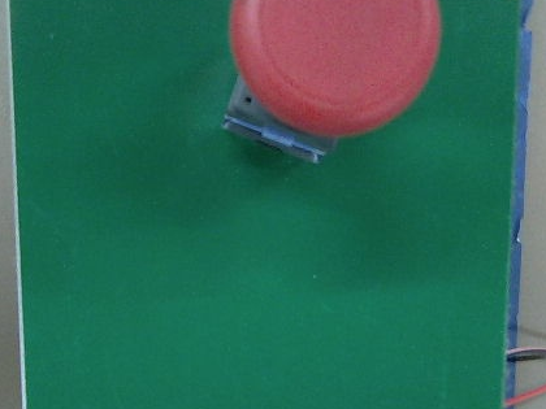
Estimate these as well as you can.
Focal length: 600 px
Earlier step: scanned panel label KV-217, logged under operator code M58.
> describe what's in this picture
A round red button-like disc sits over a small grey metallic piece on a green board, with blue along the right edge and a couple of thin wires at the lower right.
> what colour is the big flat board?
The board is green.
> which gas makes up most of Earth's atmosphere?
Nitrogen
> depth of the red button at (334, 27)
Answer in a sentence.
The camera's distance to the red button at (334, 27) comes out to 12.8 cm.
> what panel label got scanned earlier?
KV-217
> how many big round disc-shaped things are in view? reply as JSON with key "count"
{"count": 1}
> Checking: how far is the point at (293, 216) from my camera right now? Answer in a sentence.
The point at (293, 216) lies at roughly 18.2 cm from the camera.
